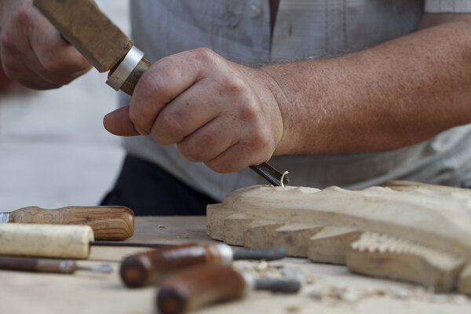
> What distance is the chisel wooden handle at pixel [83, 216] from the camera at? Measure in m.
0.711 m
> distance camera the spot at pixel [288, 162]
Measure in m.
0.935 m
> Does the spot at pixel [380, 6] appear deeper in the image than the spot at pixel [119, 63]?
yep
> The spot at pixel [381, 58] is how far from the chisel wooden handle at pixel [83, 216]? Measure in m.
0.342 m
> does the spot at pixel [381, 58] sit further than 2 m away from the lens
nope
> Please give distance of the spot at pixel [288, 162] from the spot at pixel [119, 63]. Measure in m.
0.285 m
